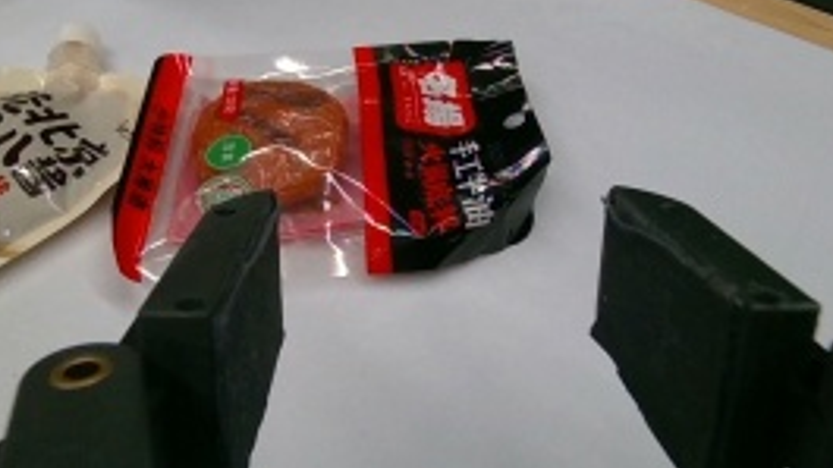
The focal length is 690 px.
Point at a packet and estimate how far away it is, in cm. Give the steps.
Location: (385, 133)
Edge pixels: (126, 171), (547, 150)
Span in the image = √((547 − 126)² + (171 − 150)²) = 422 px
True span ≈ 14.9 cm
Distance = focal length × true span / span in the image = 690 × 14.9 / 422 = 24.4 cm
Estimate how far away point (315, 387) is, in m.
0.21
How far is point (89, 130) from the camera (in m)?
0.27
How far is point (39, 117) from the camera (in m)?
0.26
